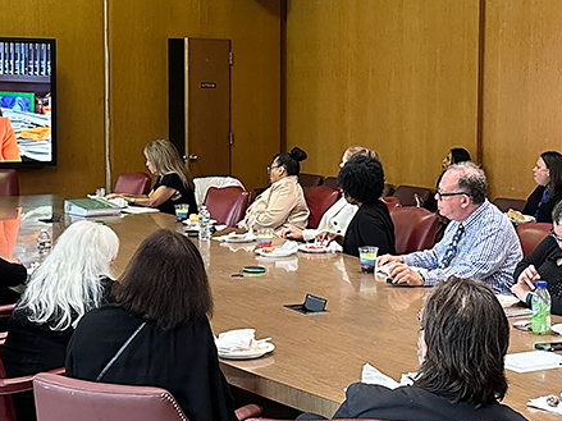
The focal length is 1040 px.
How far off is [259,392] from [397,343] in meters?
0.58

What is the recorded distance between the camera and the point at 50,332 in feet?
12.2

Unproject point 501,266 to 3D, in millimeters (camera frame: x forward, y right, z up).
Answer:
(4818, 1015, -260)

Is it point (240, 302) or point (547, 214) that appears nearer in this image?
point (240, 302)

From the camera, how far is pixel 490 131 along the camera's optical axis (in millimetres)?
9417

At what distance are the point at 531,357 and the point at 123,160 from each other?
28.2 feet

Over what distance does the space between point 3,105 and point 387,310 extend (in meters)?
7.19

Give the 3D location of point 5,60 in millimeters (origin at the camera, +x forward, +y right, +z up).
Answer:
(10363, -2741, 1491)

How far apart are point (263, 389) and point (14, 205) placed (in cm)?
576

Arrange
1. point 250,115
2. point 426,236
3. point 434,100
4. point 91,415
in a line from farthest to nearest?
point 250,115 → point 434,100 → point 426,236 → point 91,415

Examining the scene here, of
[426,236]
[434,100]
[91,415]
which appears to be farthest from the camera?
[434,100]

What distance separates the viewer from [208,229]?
247 inches

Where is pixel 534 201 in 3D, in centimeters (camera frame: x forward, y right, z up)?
(845, 205, 7)

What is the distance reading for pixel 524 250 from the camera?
17.5 feet

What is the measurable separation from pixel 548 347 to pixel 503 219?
142 cm

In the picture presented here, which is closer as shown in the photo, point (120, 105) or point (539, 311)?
point (539, 311)

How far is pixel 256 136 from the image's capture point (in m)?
12.2

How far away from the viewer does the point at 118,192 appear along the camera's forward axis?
981 centimetres

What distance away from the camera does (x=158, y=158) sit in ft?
28.8

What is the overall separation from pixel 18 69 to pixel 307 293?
680 centimetres

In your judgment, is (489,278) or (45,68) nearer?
(489,278)

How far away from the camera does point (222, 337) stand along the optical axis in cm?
353

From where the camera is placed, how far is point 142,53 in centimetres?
1145
